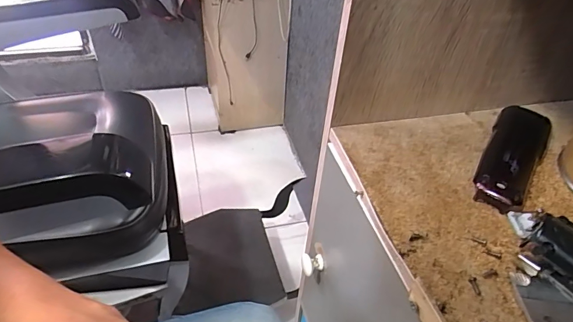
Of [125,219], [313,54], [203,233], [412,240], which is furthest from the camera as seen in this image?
[313,54]

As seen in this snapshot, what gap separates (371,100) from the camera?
0.34 meters

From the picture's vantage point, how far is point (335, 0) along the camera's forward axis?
1.12 meters

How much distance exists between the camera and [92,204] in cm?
44.0

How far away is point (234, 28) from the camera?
4.871 feet

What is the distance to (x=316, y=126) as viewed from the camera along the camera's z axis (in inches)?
56.29

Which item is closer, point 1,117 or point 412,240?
point 412,240

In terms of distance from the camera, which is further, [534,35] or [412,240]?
[534,35]

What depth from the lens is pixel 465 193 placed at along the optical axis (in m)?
0.30

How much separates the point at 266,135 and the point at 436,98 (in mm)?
1424

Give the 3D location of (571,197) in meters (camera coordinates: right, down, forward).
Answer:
(0.213, 0.027, 0.302)

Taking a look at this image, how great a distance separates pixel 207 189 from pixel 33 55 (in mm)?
1048

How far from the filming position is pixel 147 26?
1.76 m

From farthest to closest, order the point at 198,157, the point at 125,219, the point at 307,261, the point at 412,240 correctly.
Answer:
the point at 198,157, the point at 125,219, the point at 307,261, the point at 412,240

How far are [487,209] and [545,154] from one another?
93mm

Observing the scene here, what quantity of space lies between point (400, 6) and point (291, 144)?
1.39 metres

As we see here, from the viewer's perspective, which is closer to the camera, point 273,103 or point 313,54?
point 313,54

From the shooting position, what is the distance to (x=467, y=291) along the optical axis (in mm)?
238

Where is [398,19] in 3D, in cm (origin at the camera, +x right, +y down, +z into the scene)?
(8.3, -10.5, 29.3)

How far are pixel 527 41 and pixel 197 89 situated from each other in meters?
1.85

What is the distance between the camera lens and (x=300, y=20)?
143.1 cm

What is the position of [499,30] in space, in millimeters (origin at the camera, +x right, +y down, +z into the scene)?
(171, -105, 322)

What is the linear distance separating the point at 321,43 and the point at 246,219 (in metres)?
0.61
